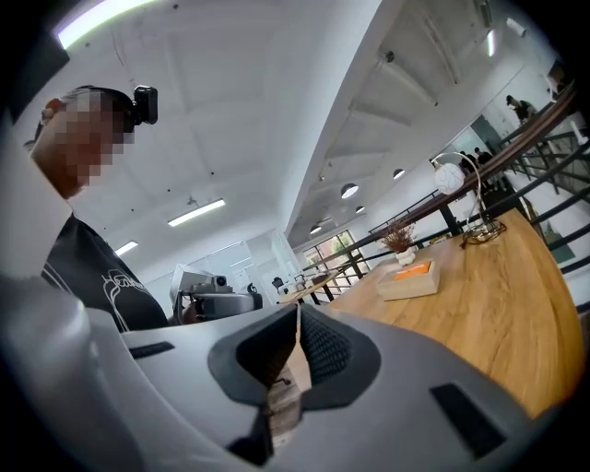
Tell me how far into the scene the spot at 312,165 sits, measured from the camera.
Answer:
Approximately 212.7 centimeters.
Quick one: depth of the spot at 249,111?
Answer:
227.9 centimeters.
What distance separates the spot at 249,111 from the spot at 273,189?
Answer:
Straight line: 226.8 centimeters.
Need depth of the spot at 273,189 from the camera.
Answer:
418.7 centimeters, roughly.
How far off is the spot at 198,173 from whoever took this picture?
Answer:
It's roughly 300.7 centimeters from the lens.
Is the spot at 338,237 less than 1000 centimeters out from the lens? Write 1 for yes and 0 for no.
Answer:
1
